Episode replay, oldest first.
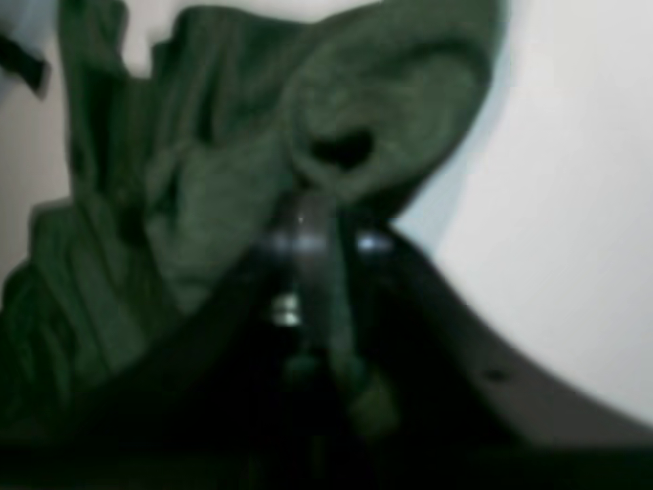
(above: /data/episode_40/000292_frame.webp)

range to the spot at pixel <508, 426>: 46mm
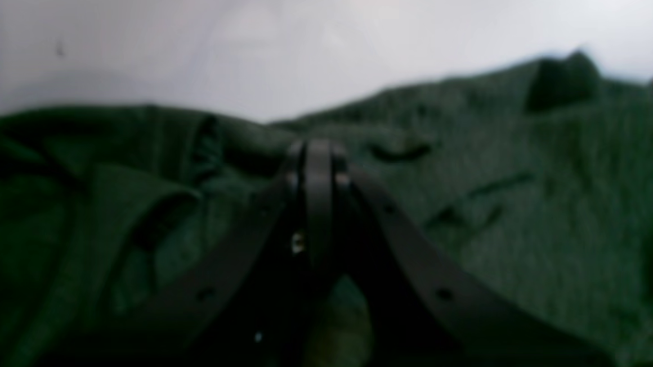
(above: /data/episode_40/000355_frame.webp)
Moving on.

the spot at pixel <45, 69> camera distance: 155mm
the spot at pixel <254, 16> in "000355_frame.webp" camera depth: 141mm
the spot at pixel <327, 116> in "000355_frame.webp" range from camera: 135mm
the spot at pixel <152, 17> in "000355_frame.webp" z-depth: 147mm
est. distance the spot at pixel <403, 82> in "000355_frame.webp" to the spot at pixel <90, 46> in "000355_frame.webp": 152mm
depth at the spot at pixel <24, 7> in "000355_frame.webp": 157mm
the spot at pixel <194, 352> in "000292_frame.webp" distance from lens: 63mm
